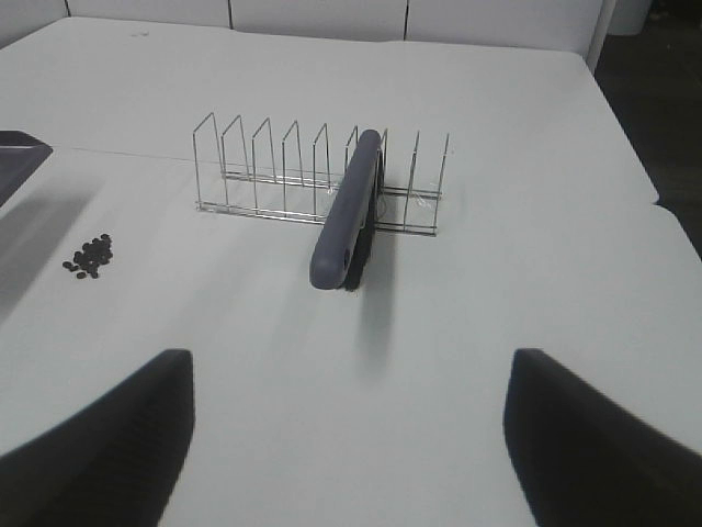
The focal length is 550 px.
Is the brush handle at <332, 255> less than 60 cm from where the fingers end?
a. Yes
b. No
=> a.
